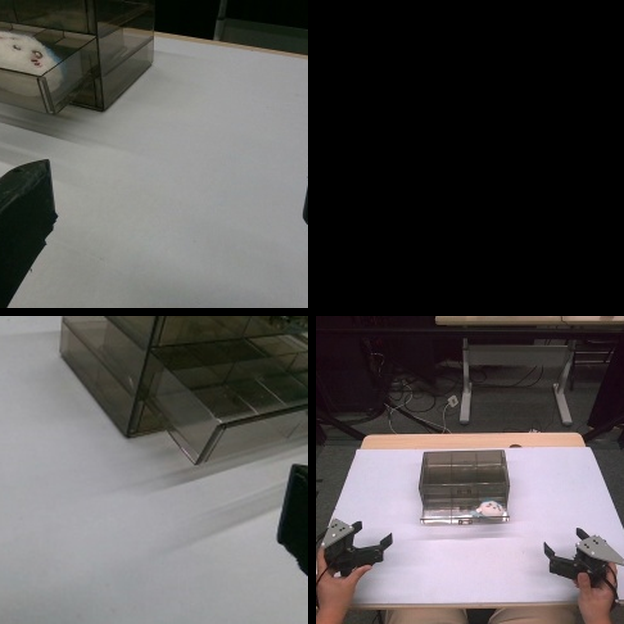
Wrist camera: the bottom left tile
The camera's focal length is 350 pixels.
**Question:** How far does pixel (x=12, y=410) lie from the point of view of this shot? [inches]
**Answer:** Pixel (x=12, y=410) sits about 10.0 in away.

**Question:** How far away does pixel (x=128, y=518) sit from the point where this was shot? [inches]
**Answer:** It's 8.3 in away.

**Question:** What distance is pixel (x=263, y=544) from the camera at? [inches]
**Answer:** Somewhere near 8.8 in.

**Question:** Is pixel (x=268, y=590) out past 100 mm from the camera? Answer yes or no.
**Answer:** Yes

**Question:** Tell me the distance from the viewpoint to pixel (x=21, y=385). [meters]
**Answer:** Depth: 0.280 m.

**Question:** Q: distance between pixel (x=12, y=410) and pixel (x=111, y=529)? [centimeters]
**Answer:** I'd say 12.9 cm.

